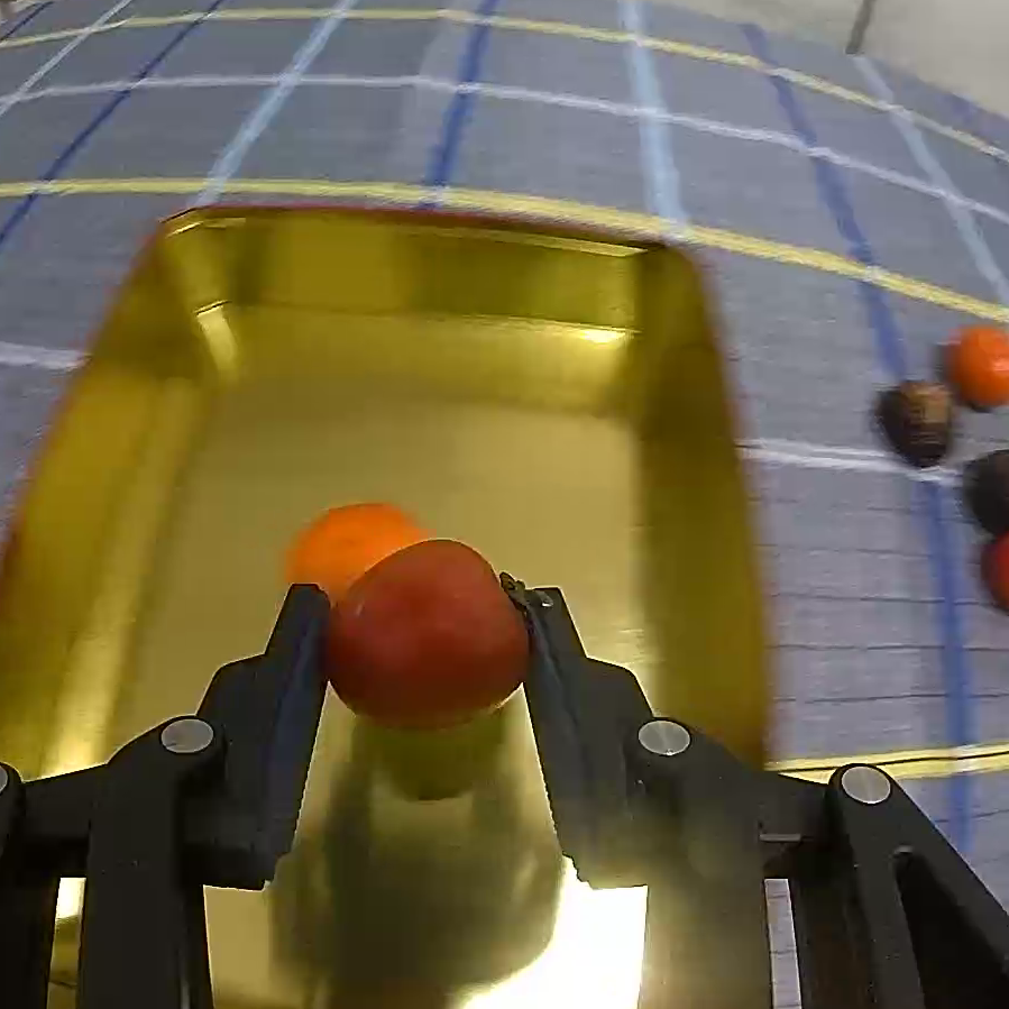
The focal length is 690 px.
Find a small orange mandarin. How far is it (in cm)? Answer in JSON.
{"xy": [347, 540], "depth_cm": 16.3}
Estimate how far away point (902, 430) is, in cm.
20.7
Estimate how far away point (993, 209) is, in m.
0.319
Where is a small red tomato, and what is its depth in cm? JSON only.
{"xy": [428, 647], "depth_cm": 10.2}
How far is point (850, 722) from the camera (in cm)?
16.2
